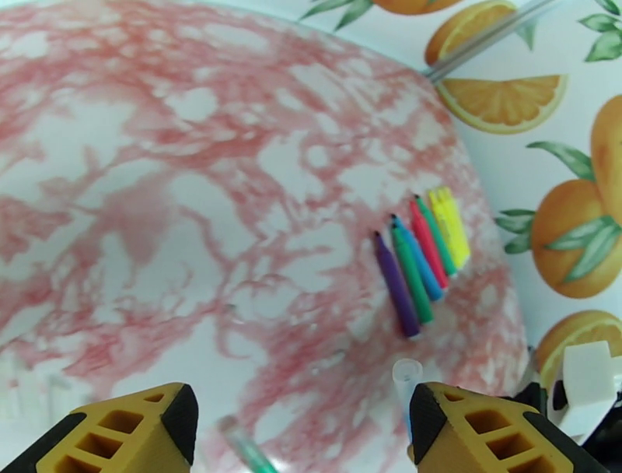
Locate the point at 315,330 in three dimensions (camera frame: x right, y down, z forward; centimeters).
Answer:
(0.9, 7.3, 26.5)

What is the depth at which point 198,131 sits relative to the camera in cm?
25.4

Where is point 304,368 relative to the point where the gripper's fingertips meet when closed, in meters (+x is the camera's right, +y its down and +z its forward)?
(-0.002, 0.052, 0.156)

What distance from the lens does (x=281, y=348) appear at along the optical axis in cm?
24.1

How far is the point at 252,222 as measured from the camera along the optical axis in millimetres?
260

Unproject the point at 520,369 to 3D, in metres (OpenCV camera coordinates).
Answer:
(0.453, 0.270, 0.532)

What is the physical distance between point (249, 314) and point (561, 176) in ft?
2.288

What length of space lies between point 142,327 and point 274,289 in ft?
0.350

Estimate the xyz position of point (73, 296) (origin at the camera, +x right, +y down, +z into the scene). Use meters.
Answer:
(-0.142, 0.034, 0.162)

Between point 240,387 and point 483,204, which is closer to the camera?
point 240,387

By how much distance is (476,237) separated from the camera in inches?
20.65

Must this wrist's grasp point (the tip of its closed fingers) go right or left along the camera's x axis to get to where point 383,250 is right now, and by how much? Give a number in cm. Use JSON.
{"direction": "right", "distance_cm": 7.9}

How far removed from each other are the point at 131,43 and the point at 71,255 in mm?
205

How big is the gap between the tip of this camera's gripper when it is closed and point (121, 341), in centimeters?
14.4

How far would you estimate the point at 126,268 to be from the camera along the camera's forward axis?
7.48 inches

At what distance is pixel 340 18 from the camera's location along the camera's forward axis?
0.451m

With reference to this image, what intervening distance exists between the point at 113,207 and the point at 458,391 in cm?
21.9

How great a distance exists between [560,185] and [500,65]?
30.6 cm

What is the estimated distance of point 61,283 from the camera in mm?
159

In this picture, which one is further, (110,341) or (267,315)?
(267,315)

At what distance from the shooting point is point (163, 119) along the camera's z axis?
0.237m

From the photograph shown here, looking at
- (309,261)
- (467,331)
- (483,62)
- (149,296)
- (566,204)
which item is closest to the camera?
(149,296)

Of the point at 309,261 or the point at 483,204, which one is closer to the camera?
the point at 309,261

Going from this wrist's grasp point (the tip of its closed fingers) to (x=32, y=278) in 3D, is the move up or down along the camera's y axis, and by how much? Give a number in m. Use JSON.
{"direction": "up", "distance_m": 0.025}

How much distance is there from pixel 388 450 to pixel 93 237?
316 mm

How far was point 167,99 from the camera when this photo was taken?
243 mm

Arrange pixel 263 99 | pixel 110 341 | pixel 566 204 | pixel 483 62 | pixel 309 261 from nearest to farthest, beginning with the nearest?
pixel 110 341, pixel 309 261, pixel 263 99, pixel 566 204, pixel 483 62
